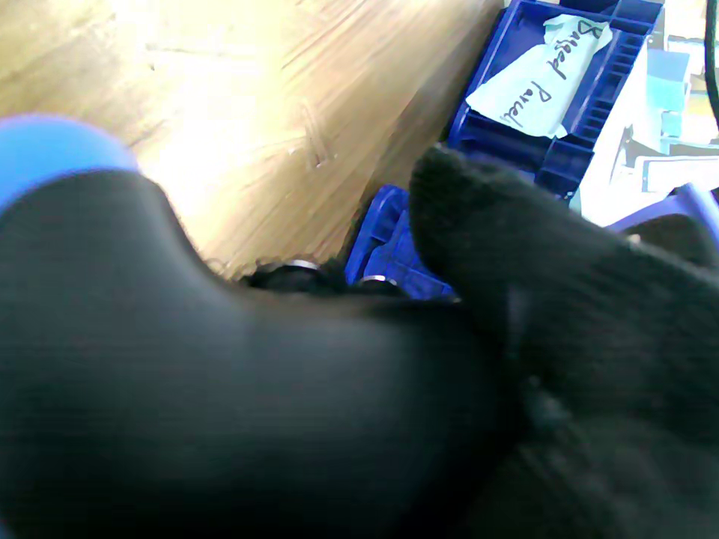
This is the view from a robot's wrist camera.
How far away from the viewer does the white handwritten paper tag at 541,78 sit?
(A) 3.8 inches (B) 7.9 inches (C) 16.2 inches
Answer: (C)
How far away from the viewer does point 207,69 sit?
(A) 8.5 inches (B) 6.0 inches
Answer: (B)
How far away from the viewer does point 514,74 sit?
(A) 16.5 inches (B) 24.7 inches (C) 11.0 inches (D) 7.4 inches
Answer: (A)
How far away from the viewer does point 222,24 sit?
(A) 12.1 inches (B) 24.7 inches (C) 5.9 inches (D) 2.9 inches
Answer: (C)
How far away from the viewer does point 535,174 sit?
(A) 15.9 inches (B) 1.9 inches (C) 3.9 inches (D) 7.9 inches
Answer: (A)
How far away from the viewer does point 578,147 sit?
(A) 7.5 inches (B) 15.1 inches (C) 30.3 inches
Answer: (B)
